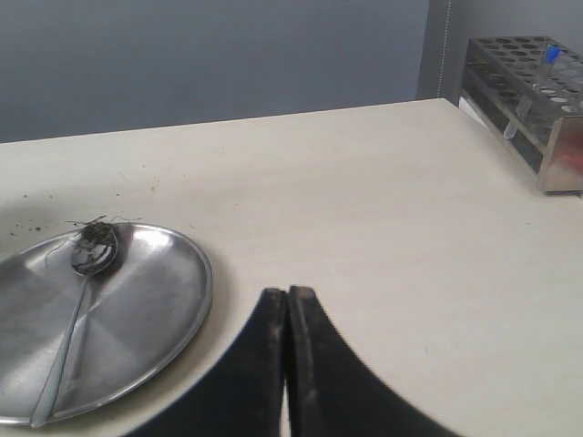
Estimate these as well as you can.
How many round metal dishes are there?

Just one

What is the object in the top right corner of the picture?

It is a metal rack with a grid of openings in its top.

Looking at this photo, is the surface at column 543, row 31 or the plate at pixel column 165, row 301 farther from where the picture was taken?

The surface at column 543, row 31

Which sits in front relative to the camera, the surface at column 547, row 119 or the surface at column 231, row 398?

The surface at column 231, row 398

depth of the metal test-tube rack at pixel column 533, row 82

52.1 cm

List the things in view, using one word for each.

Plate, spoon, rack, surface, gripper

